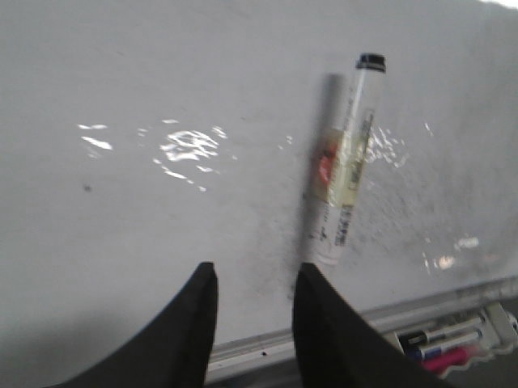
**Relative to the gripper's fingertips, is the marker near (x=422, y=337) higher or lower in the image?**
lower

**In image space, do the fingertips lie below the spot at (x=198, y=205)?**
yes

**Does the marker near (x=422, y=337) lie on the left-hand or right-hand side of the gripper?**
right

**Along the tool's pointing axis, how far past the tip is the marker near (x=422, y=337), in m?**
approx. 0.280 m

